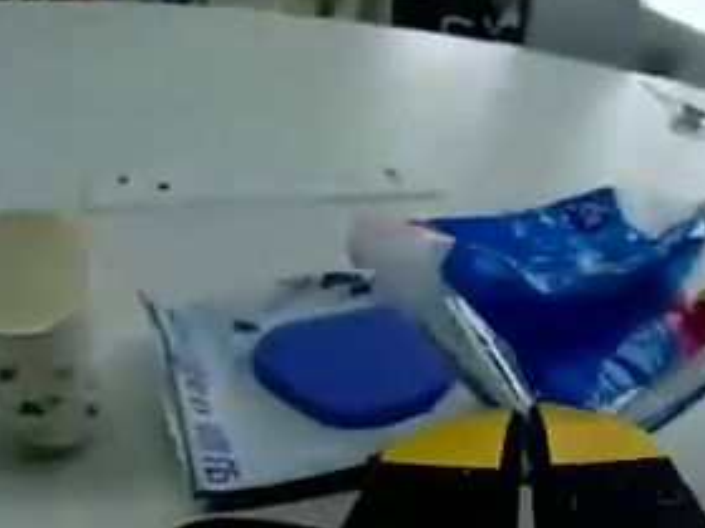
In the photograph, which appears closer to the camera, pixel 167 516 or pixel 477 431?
pixel 477 431

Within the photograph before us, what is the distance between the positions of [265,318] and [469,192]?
250 mm

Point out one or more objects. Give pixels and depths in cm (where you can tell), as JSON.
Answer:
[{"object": "paper cup", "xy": [23, 320]}, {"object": "white table", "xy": [278, 91], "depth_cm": 56.6}, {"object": "crinkled blue plastic bag", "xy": [570, 282]}]

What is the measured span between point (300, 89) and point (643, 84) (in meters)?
0.958

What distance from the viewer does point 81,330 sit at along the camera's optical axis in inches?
7.05

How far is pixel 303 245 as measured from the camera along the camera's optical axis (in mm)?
359

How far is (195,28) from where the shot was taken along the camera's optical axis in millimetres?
692

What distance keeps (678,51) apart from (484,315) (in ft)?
8.586

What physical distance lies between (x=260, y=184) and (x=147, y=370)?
0.196 meters

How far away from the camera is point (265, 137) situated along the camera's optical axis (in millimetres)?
471

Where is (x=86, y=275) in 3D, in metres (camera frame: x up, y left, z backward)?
(-0.008, 0.100, -0.182)

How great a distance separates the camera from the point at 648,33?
2.171 meters

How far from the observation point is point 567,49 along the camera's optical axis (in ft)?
4.141

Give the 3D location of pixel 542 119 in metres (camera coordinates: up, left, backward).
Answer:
(0.198, -0.257, -0.679)

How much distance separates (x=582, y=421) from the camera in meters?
0.096

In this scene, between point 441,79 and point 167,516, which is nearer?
point 167,516

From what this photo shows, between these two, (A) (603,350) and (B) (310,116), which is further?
(B) (310,116)

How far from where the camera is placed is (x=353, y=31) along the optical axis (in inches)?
33.55
